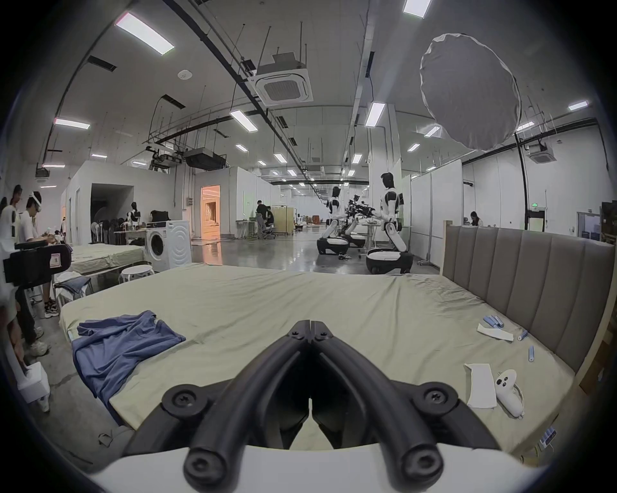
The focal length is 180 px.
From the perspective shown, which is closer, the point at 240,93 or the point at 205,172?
the point at 240,93

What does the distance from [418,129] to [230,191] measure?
8575mm

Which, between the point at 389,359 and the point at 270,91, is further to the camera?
the point at 270,91

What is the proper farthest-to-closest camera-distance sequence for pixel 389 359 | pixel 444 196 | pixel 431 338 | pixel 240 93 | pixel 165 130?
pixel 165 130 > pixel 240 93 > pixel 444 196 > pixel 431 338 > pixel 389 359

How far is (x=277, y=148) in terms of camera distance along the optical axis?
26.100 ft

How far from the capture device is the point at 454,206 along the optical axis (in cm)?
217.4

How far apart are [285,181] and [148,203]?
244.15 inches

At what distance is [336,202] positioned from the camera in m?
4.03

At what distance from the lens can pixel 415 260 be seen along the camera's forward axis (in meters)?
3.50

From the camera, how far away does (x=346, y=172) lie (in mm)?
8163

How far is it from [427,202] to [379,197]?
2.87 metres

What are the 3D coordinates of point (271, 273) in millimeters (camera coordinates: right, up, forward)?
(-242, -172, 1160)

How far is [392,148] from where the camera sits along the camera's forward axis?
547.1 cm

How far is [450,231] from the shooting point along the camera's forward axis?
94.4 centimetres

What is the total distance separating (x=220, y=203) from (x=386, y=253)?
7.20m

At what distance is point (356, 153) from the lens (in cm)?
676.7

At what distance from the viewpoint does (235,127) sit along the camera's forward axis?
6.92 m

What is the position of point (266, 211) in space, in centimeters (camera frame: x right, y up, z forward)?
(-181.2, 150.8, 763.0)

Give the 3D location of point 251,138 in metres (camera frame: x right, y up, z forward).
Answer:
(-2.795, 5.284, 7.650)

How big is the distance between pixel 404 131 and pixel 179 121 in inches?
373.14

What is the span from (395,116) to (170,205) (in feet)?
32.60

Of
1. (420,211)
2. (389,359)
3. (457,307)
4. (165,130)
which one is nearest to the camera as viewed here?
(389,359)
